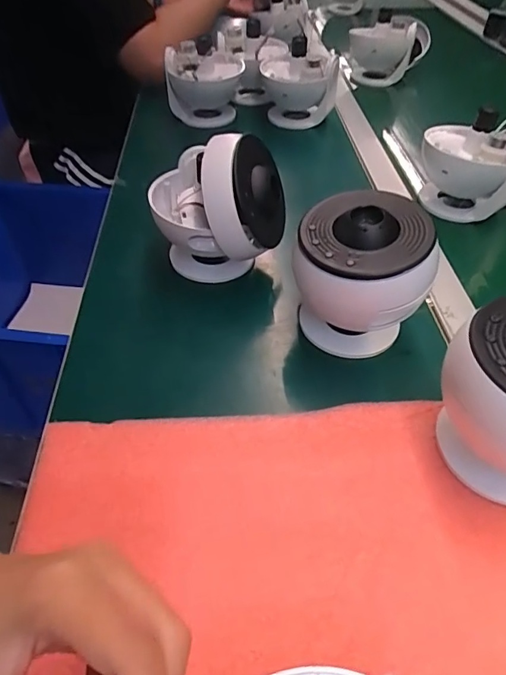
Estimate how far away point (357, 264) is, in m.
0.338
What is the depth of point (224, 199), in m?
0.406
